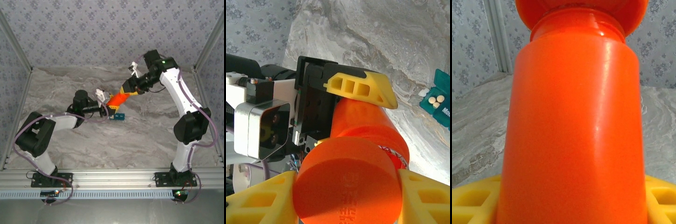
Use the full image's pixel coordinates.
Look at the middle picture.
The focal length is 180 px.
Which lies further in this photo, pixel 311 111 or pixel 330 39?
pixel 330 39

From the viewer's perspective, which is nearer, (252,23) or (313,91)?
(313,91)

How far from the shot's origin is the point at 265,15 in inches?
24.66

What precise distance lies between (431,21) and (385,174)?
311 millimetres

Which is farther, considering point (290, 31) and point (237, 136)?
point (290, 31)

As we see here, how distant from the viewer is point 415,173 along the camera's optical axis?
0.08 meters

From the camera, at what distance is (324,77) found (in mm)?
164

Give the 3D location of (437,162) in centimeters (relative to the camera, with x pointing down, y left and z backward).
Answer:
(8.5, -16.5, -29.6)

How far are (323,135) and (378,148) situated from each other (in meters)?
0.12

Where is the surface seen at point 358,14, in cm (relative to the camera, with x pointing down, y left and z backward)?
(-21.9, -4.6, -40.6)

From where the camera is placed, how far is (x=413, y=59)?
0.32m

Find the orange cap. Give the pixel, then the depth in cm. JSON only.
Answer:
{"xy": [348, 182], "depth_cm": 7.5}

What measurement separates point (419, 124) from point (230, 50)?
640mm

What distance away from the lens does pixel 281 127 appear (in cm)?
15.9

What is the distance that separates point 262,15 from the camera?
621 mm

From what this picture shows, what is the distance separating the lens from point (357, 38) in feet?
1.35

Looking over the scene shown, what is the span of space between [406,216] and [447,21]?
308mm

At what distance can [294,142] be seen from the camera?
0.676 feet
